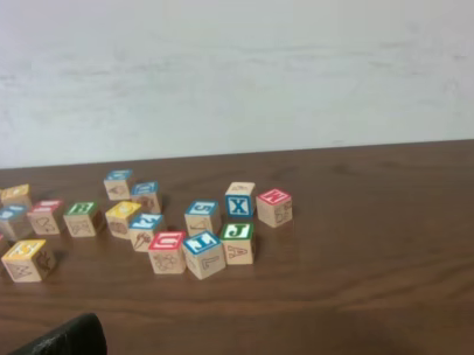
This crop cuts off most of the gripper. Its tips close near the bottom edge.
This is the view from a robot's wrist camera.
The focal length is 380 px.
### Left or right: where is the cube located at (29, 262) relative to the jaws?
left

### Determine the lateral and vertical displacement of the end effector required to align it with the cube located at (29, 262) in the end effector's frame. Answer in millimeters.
250 to the left / 125 down

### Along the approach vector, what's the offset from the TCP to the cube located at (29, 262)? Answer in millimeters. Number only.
232

